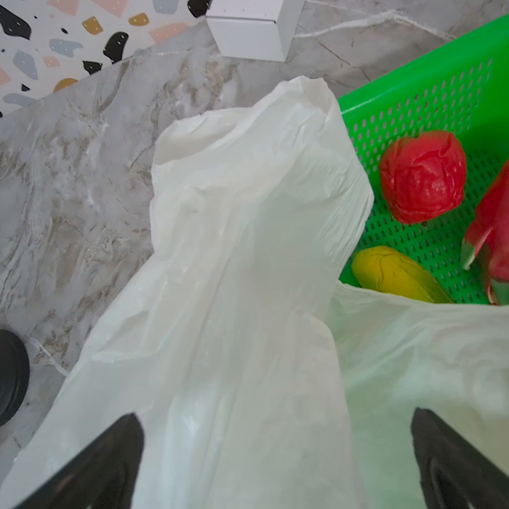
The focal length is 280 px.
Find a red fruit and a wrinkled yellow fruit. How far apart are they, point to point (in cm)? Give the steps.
Red fruit: at (423, 165), depth: about 22.3 cm
Wrinkled yellow fruit: at (386, 272), depth: about 23.5 cm
Gap across the image: about 8.3 cm
Depth gap = 23.5 - 22.3 = 1.2 cm
Straight-line distance = sqrt(gap across the image^2 + depth gap^2) = sqrt(8.3^2 + 1.2^2) = 8.4 cm
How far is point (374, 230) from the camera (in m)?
0.291
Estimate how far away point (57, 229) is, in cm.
38.9
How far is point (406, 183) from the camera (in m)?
0.233
